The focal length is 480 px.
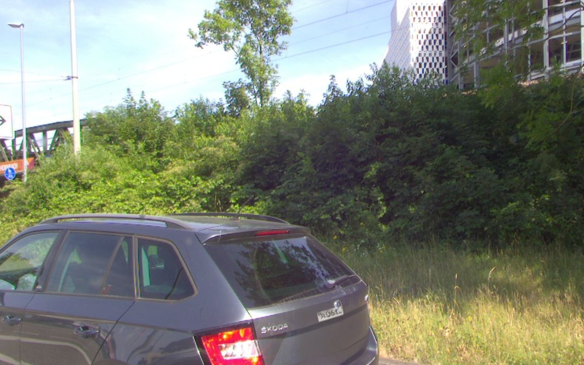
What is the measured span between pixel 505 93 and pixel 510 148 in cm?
648

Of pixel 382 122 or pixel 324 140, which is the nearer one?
pixel 324 140

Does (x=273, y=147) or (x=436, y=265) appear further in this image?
(x=273, y=147)

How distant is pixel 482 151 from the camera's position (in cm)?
1086

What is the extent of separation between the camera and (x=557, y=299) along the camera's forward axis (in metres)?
6.17

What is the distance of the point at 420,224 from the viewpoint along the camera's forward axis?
33.2 ft

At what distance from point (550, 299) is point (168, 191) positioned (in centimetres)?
1175

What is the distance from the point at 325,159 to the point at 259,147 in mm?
2324

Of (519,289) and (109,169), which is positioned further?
(109,169)

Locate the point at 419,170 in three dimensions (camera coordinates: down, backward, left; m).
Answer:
(-0.29, -11.59, -3.17)

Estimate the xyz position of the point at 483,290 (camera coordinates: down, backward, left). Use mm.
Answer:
(1541, -6775, -2840)

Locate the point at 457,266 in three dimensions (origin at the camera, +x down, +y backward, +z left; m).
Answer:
(1.44, -8.22, -2.97)

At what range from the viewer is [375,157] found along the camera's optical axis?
40.1ft

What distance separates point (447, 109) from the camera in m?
11.9

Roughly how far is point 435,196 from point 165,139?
16.1 meters

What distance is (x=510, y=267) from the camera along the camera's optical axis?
8.18 m

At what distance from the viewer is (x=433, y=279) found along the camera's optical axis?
24.9 feet

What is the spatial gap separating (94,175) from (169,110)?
24.2 ft

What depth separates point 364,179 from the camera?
1119 cm

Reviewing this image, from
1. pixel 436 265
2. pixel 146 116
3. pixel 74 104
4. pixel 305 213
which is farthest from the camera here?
pixel 146 116

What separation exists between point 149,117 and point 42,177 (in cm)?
823

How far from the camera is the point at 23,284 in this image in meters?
3.41

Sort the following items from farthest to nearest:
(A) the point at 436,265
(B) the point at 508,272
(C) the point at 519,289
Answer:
(A) the point at 436,265 → (B) the point at 508,272 → (C) the point at 519,289
